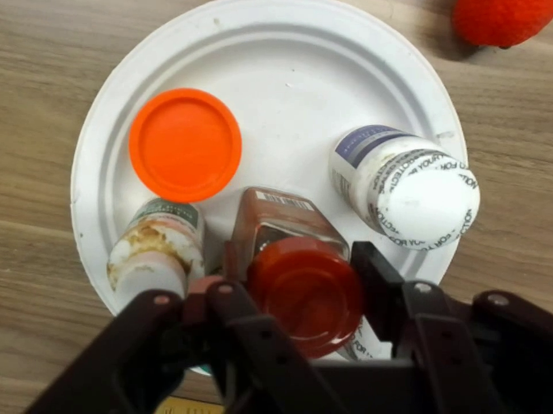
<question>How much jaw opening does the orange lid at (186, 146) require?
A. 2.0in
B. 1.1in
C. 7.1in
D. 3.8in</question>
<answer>A.</answer>
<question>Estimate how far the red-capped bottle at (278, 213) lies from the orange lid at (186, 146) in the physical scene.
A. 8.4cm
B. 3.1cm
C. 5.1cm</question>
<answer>C.</answer>
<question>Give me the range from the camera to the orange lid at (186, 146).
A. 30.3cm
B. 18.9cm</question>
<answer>B.</answer>
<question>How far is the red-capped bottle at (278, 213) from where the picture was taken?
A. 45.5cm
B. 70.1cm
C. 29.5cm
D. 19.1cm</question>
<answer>D.</answer>
